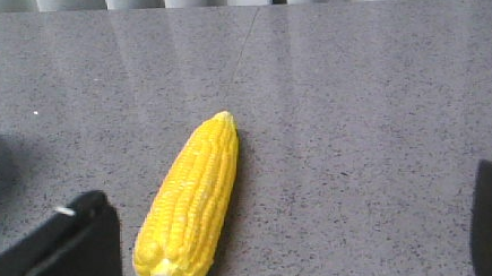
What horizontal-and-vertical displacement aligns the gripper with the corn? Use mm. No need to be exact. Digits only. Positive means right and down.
[-71, 142]

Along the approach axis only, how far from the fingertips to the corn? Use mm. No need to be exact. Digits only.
189

